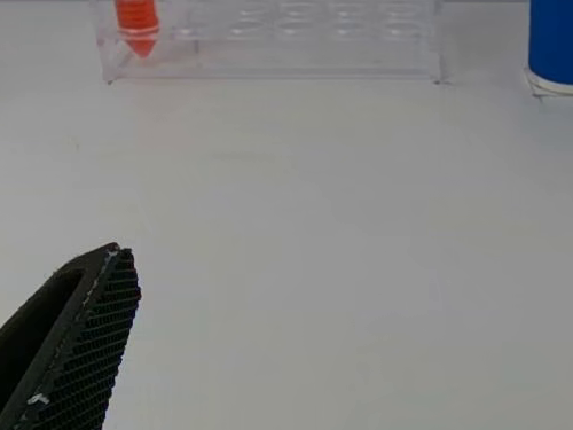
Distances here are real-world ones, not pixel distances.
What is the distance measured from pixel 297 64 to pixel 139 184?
0.17 metres

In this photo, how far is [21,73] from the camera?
1.858ft

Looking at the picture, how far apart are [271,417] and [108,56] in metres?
0.35

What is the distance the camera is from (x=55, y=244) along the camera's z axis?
380mm

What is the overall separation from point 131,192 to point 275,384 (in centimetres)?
17.0

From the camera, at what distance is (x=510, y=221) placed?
1.232 feet

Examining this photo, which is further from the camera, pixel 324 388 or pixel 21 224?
pixel 21 224

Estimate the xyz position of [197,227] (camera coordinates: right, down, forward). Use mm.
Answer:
(-44, 7, 387)

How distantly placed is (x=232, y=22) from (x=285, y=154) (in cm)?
15.8

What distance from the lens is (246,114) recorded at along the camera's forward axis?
49.2cm

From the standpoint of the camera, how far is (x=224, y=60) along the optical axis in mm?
552

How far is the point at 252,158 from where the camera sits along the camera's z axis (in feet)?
1.46

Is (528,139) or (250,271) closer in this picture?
(250,271)

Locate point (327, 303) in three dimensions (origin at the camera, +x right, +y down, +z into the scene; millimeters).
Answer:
(18, 39, 329)

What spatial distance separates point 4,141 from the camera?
1.562ft

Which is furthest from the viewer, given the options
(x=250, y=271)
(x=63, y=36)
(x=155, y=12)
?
(x=63, y=36)

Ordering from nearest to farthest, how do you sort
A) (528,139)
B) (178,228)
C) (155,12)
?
(178,228) → (528,139) → (155,12)

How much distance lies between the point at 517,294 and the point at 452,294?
0.03 m

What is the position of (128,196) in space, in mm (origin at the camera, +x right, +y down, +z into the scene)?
(-84, -9, 414)

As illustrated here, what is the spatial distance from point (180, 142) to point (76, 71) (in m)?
0.14

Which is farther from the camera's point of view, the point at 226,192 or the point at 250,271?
the point at 226,192

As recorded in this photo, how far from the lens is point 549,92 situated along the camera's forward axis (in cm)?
49.8

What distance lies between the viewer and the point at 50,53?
1.966 ft
